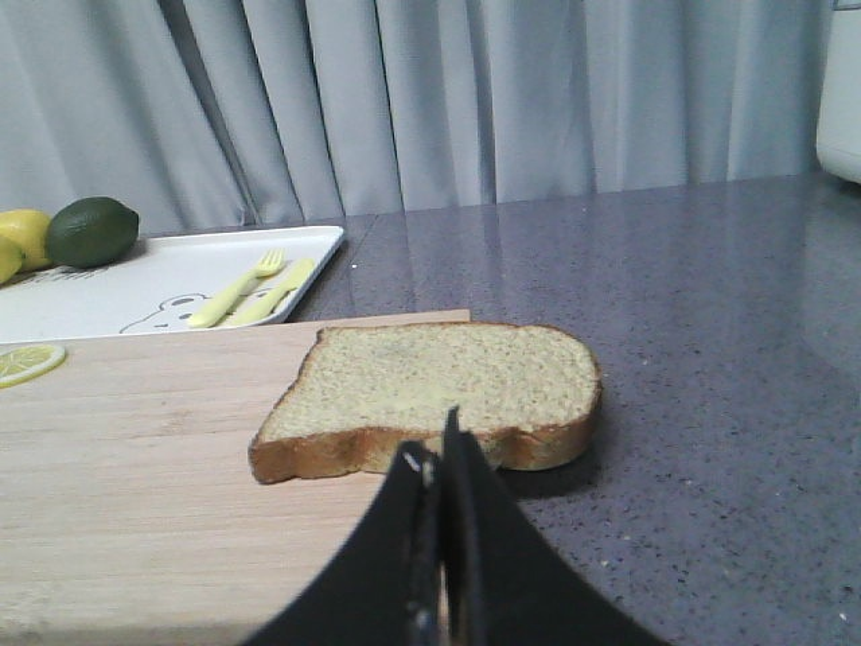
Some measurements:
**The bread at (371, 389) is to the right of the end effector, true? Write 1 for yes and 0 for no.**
0

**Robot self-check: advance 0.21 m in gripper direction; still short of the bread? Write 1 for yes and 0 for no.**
0

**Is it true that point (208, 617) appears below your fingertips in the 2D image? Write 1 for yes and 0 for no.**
1

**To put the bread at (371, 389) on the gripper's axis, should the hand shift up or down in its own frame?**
down

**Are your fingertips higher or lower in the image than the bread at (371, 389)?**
lower

